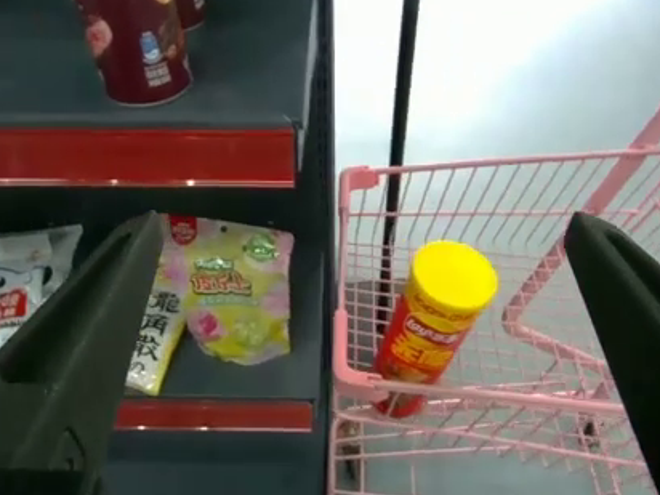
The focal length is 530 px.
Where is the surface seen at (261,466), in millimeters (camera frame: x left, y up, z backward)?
(131, -421, -998)

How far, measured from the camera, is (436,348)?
1.454ft

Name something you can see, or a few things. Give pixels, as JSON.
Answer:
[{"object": "cart", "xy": [532, 162]}]

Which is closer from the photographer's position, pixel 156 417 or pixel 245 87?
pixel 245 87

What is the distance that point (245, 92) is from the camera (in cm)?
38.9

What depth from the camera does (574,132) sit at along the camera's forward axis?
199.8 centimetres

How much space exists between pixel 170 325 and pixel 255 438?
0.42 metres

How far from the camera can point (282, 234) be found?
605 mm

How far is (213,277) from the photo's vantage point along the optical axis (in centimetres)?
63.4

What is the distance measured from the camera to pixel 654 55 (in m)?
2.35

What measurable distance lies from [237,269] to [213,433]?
0.55 m

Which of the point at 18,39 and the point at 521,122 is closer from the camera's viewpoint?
the point at 18,39

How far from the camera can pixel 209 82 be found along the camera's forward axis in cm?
39.8

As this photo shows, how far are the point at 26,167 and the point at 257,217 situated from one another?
0.47 m

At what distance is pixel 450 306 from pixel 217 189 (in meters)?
0.48

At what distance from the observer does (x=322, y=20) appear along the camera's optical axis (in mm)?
610

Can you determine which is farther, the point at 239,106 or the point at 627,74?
the point at 627,74

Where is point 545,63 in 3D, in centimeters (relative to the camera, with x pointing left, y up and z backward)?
(-93.7, 80.1, -230.0)
